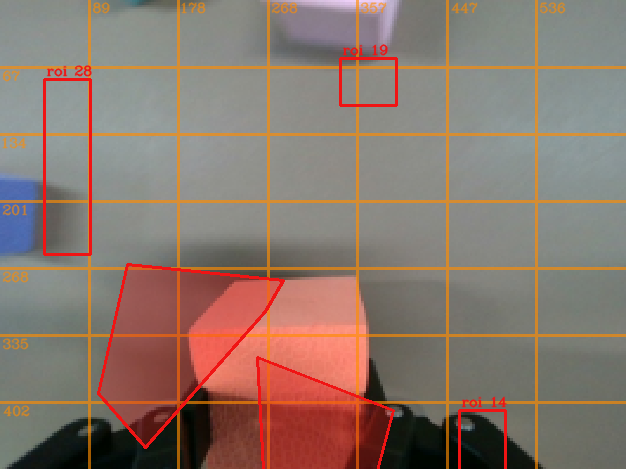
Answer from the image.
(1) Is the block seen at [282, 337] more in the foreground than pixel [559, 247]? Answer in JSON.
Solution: {"result": true}
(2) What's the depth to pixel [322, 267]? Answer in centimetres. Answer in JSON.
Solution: {"result_cm": 26.1}
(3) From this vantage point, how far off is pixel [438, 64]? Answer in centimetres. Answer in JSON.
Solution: {"result_cm": 23.3}
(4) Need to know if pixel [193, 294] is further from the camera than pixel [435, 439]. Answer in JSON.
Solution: {"result": true}
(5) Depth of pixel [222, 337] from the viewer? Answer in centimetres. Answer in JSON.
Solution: {"result_cm": 12.0}
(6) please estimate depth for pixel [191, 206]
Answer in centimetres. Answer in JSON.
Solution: {"result_cm": 27.7}
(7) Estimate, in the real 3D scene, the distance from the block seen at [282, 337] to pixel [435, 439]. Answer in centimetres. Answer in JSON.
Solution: {"result_cm": 5.3}
